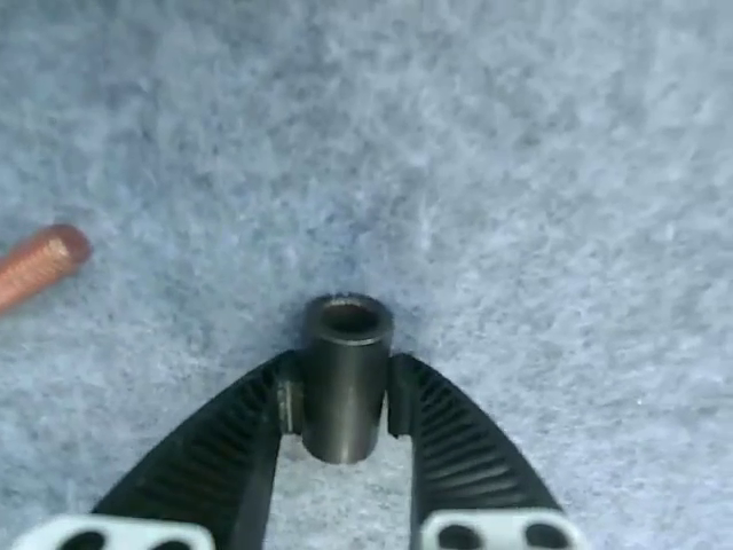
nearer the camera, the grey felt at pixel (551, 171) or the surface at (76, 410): the grey felt at pixel (551, 171)
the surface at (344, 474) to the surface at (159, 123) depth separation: 50mm
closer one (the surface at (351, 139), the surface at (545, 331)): the surface at (351, 139)
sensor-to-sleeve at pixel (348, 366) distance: 106mm
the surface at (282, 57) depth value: 90mm
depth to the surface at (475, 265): 110mm
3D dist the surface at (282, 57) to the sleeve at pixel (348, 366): 59mm
